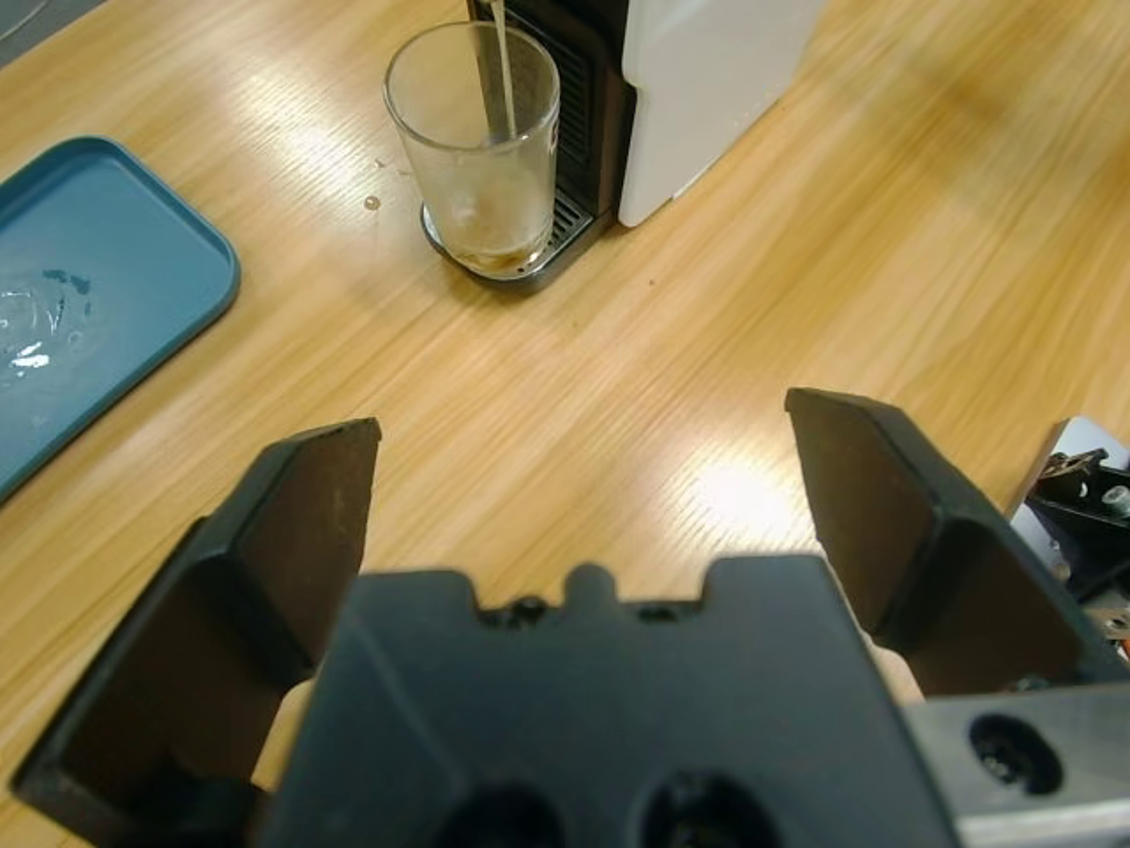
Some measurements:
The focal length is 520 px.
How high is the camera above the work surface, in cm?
27.6 cm

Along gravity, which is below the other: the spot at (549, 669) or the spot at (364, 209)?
the spot at (364, 209)

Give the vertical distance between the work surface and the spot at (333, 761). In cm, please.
22.7 cm

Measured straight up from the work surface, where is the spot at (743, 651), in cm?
22.4 cm

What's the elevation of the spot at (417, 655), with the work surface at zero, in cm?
22.1 cm

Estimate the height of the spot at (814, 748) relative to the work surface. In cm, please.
23.0 cm

